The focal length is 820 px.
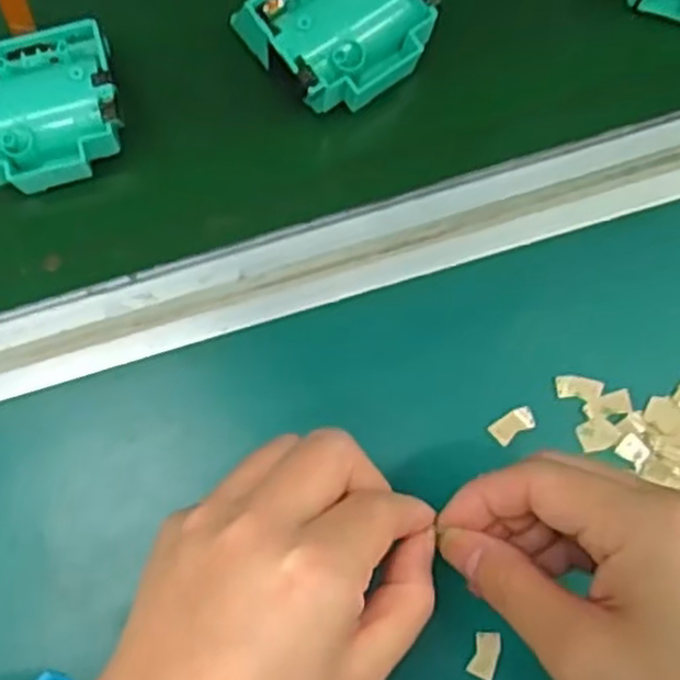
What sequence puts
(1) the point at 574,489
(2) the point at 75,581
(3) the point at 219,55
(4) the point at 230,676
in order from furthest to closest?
(3) the point at 219,55 → (2) the point at 75,581 → (1) the point at 574,489 → (4) the point at 230,676

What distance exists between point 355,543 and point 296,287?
16.8 cm

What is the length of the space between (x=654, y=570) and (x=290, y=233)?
0.225 meters

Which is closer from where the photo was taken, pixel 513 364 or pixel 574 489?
pixel 574 489

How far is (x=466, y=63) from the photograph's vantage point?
0.422 meters

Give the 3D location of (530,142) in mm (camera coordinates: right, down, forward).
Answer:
(89, -94, 419)

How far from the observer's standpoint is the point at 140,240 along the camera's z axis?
1.313 feet

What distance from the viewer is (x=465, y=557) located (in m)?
0.293

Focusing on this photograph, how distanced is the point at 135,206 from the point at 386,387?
0.152 m

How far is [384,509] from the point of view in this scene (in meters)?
0.265

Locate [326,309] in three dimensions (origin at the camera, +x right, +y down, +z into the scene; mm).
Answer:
(-7, -14, 388)

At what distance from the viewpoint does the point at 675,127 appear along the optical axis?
41.5 cm

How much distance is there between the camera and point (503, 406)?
385 mm

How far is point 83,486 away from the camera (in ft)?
1.223

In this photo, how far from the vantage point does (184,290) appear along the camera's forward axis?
0.386 meters

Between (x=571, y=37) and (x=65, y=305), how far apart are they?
0.278 meters

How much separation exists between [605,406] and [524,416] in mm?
37

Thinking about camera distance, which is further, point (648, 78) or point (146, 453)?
point (648, 78)

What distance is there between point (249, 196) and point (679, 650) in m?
0.271

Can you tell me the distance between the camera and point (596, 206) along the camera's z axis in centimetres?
40.2

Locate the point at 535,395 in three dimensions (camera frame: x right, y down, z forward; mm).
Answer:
(87, 26, 387)

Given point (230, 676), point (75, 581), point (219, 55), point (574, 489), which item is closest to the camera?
point (230, 676)

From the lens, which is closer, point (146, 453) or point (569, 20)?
point (146, 453)
